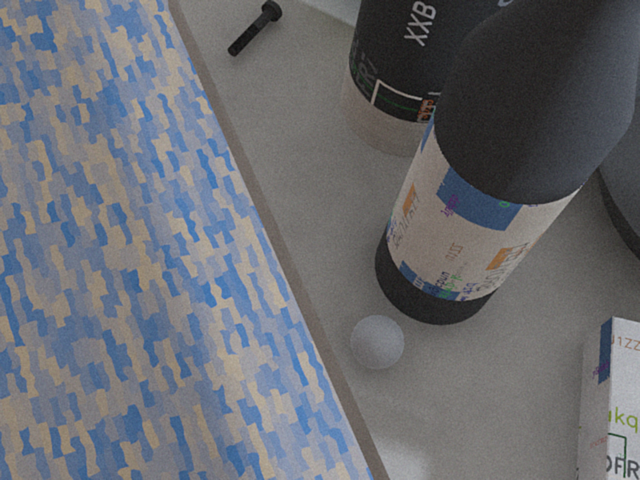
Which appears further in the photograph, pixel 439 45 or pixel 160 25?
pixel 160 25

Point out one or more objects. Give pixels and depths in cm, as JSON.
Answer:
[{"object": "ball", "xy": [377, 342], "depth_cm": 42.5}]

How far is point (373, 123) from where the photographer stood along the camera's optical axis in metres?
0.50

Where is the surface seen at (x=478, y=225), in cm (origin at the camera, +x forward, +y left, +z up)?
(35.5, -7.3, 0.7)

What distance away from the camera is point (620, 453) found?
402 millimetres

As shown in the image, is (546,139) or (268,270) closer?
(546,139)

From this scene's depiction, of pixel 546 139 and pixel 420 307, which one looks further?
pixel 420 307

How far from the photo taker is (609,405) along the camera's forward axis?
16.28 inches

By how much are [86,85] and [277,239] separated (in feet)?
3.56

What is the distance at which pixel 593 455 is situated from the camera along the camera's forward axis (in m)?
0.42

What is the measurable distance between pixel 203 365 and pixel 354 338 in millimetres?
841

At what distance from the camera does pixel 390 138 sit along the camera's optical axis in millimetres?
501

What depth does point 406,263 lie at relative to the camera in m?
0.42

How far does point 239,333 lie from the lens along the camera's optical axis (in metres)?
1.27

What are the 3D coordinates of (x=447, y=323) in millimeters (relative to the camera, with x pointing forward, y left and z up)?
(464, -77, -50)

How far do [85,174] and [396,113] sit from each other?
1000 millimetres

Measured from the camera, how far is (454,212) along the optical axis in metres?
0.36

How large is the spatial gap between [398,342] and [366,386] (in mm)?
35
